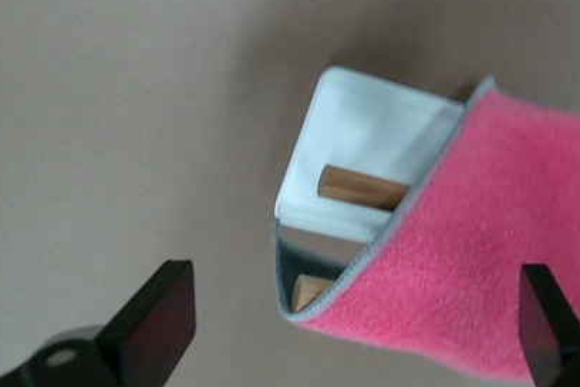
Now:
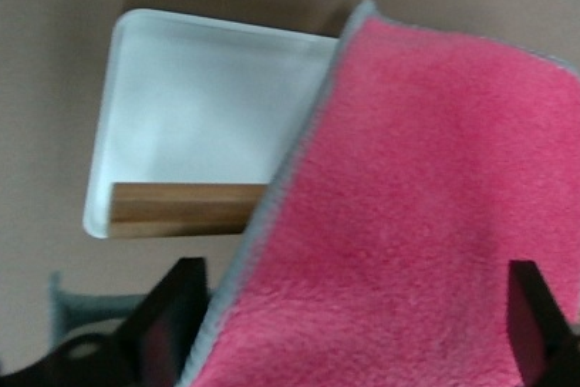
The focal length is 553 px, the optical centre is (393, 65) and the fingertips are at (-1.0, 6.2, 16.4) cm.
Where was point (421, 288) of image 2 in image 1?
[504, 267]
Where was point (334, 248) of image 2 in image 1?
[451, 226]
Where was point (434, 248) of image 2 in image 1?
[516, 245]
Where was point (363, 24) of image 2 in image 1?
[485, 93]
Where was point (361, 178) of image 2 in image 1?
[473, 189]
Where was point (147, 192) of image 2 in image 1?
[344, 173]
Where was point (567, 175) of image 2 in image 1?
out of view
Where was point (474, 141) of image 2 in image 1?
[553, 184]
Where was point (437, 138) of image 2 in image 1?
[527, 175]
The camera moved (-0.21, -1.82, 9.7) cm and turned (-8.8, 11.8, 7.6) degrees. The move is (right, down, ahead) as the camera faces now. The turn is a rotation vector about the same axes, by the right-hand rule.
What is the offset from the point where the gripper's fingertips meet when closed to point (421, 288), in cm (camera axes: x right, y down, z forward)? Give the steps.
In image 1: (504, 267)
Lens distortion: small
With the camera's turn undone = (504, 267) rotated by (8.8, -11.8, -7.6) degrees = (405, 164)
Shift in y = 164 - 288 = -124 px
Pixels from centre = 164 - 65 = 99 px
Depth = (focal length · move down - pixels from centre · move ahead) / shift = (553 · (-1.82) - 99 · 9.7) / (-124) = (-1006.46 - 960.3) / (-124) = -1966.76 / (-124) = 15.9 cm
Right of the camera = (x - centre x) · depth / focal length = (421 - 393) · 15.9 / 553 = 0.8 cm
Down from the camera = (y - centre y) · depth / focal length = (288 - 65) · 15.9 / 553 = 6.4 cm
From the fingertips = (right, down, depth) - fingertips = (0.8, 6.4, 15.9) - (-1.0, 6.2, 16.4) = (1.8, 0.2, -0.5) cm
Is that point where the fingertips would close? yes
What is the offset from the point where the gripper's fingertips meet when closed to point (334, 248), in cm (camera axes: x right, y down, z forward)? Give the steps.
In image 1: (451, 226)
Lens distortion: small
With the camera's turn undone = (451, 226) rotated by (8.8, -11.8, -7.6) degrees = (351, 135)
Shift in y = 135 - 248 = -113 px
Pixels from centre = 135 - 65 = 70 px
Depth = (focal length · move down - pixels from centre · move ahead) / shift = (553 · (-1.82) - 70 · 9.7) / (-113) = (-1006.46 - 679) / (-113) = -1685.46 / (-113) = 14.9 cm
Right of the camera = (x - centre x) · depth / focal length = (334 - 393) · 14.9 / 553 = -1.6 cm
Down from the camera = (y - centre y) · depth / focal length = (248 - 65) · 14.9 / 553 = 4.9 cm
From the fingertips = (right, down, depth) - fingertips = (-1.6, 4.9, 14.9) - (-1.0, 6.2, 16.4) = (-0.6, -1.3, -1.5) cm
Is that point where the fingertips would close? maybe
